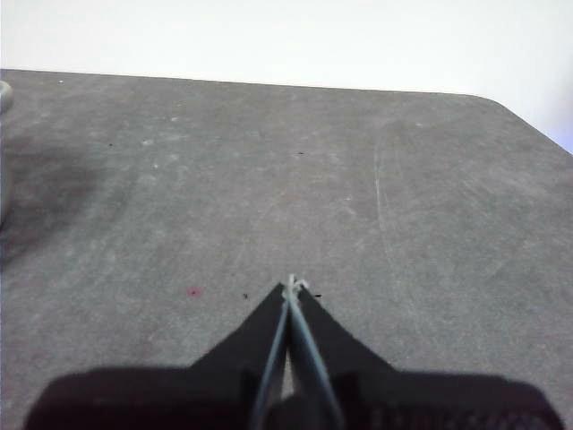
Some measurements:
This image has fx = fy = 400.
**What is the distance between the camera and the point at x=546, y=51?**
69.3 cm

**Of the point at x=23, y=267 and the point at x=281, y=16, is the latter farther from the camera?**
Yes

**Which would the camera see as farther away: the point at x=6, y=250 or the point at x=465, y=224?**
The point at x=465, y=224

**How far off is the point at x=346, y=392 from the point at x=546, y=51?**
81.8 cm

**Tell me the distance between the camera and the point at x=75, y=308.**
26.8 cm

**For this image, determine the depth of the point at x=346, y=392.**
6.5 cm

